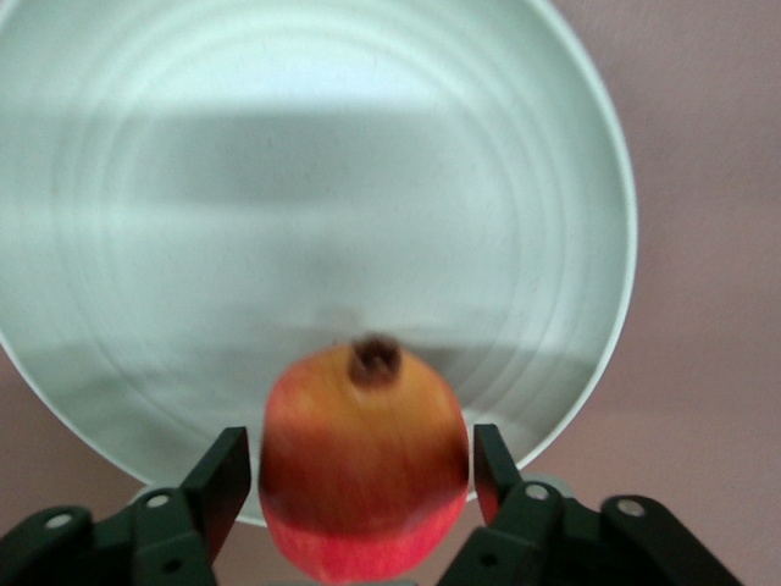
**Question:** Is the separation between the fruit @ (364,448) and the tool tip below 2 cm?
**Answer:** nope

